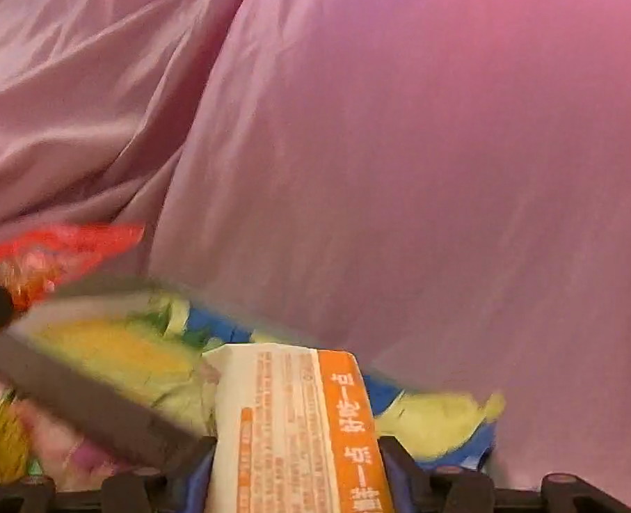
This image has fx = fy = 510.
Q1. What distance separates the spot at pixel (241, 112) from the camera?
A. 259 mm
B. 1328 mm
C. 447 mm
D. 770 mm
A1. C.

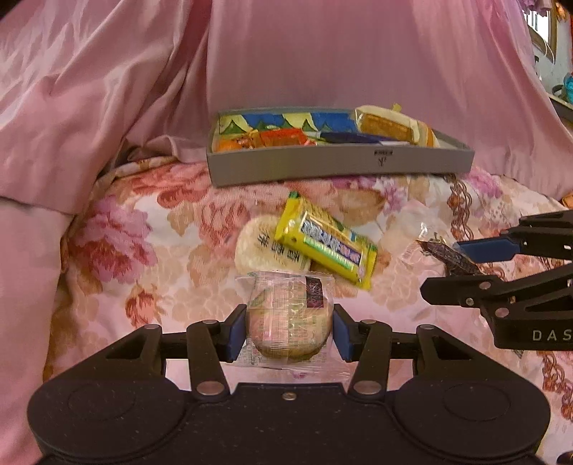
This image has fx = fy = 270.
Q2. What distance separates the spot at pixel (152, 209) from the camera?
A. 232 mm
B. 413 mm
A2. A.

